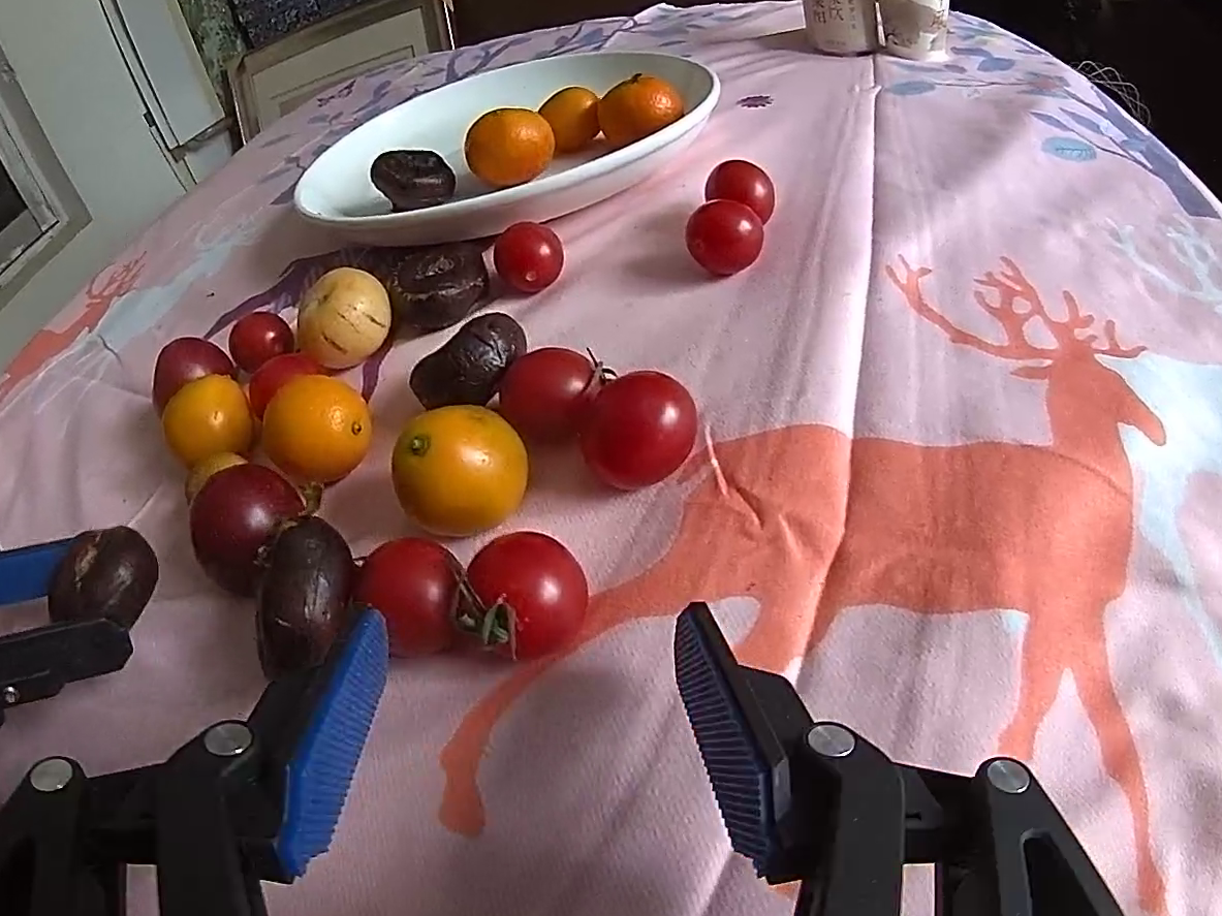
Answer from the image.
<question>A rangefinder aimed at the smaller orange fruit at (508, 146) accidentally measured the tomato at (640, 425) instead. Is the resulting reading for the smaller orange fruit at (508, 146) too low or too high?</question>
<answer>too low</answer>
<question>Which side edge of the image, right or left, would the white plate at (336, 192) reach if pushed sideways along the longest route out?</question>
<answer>right</answer>
